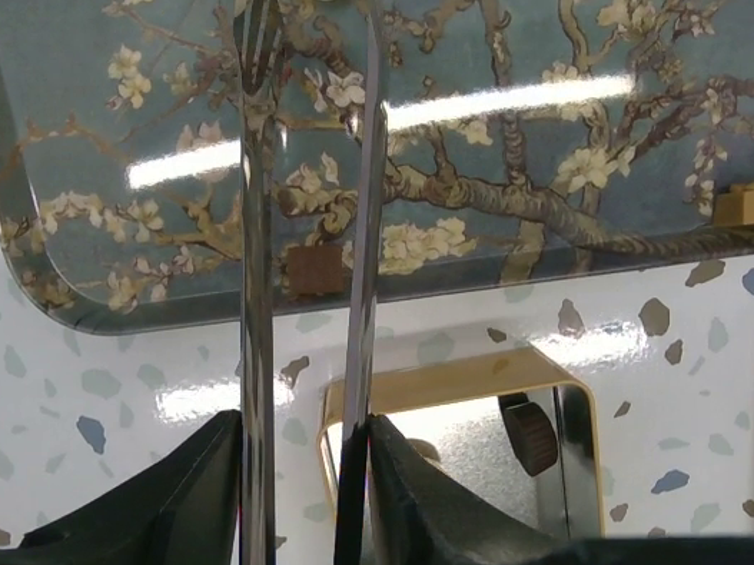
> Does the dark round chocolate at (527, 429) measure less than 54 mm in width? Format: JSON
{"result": true}
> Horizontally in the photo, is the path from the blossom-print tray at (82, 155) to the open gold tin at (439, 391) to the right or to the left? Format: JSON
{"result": "right"}
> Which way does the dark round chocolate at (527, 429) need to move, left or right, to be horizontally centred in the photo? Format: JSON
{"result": "left"}
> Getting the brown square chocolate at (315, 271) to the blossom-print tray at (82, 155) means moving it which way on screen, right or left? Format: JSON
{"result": "left"}
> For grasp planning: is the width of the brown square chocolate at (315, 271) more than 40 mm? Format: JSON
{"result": false}
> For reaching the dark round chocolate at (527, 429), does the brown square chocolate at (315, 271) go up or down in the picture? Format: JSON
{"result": "down"}
